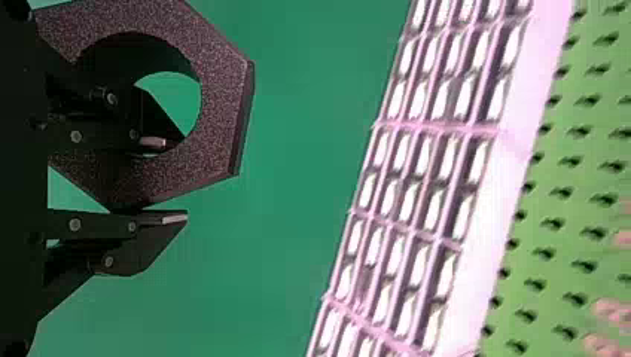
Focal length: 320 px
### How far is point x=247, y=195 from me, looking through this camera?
498 millimetres.

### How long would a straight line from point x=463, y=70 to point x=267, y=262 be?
435 millimetres.

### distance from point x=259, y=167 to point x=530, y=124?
432 millimetres.

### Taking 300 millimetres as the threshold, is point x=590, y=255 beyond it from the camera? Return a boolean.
True

